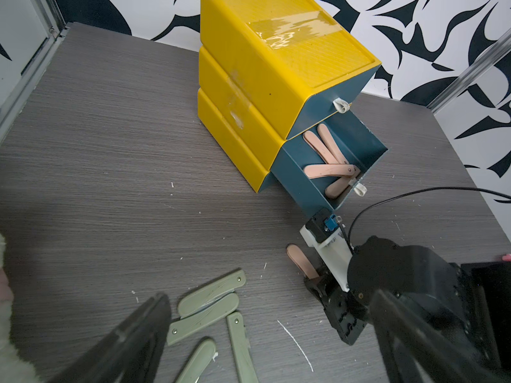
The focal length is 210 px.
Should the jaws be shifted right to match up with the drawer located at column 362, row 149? yes
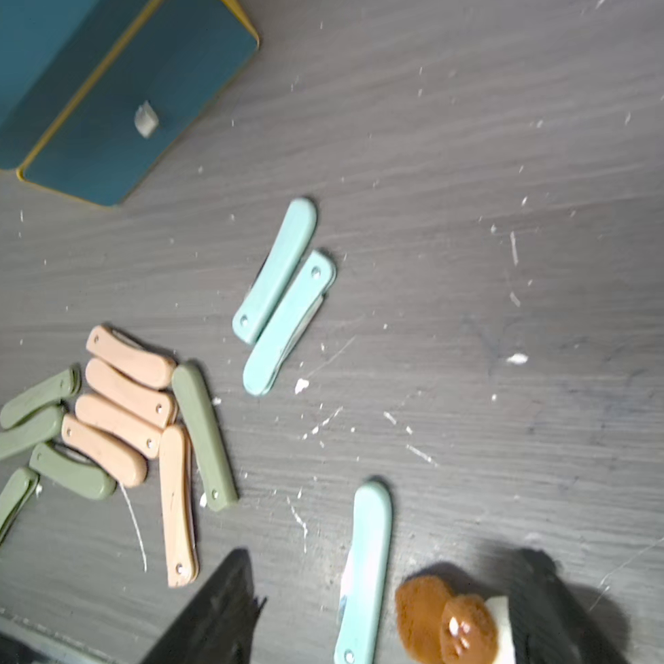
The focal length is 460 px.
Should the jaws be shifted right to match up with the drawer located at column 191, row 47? no
